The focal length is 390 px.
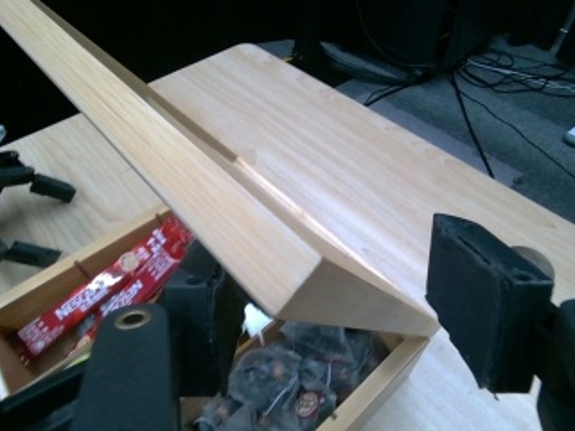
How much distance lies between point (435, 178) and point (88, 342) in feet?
1.237

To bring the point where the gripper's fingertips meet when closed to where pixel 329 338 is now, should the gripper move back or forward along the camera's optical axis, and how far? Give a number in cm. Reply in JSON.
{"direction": "forward", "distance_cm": 15.2}

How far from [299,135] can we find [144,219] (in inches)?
9.63

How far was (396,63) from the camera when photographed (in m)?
1.620

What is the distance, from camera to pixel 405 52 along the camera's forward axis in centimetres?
156.5

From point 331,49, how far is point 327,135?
1.360 metres

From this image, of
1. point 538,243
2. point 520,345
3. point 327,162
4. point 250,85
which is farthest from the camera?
point 250,85

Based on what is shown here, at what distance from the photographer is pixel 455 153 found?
141.8cm

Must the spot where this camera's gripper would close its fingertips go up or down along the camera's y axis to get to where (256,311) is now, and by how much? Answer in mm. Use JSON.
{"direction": "down", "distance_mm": 60}

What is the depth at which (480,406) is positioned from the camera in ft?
0.948

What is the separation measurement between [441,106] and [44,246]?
1577 mm

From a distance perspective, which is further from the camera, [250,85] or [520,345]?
[250,85]

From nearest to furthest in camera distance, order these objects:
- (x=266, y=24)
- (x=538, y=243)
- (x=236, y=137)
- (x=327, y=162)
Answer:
(x=538, y=243) → (x=327, y=162) → (x=236, y=137) → (x=266, y=24)

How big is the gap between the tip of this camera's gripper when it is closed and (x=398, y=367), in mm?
165

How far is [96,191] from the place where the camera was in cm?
45.4

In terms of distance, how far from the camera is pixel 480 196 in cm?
42.4

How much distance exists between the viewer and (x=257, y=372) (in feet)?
0.819

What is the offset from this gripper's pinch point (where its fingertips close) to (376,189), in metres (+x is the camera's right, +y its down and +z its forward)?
(0.087, -0.038, 0.325)

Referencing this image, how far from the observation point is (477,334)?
3.01 inches

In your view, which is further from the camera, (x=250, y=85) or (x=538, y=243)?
(x=250, y=85)

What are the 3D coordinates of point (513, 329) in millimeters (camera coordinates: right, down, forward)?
(41, 21, 69)

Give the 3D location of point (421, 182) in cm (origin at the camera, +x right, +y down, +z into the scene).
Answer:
(15.4, -3.8, 44.3)

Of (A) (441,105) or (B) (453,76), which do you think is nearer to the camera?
(A) (441,105)

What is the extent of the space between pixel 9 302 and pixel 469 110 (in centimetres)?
167.7

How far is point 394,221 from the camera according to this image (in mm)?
407

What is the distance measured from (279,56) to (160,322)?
1780 mm

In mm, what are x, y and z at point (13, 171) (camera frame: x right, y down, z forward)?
(-276, -44, 403)
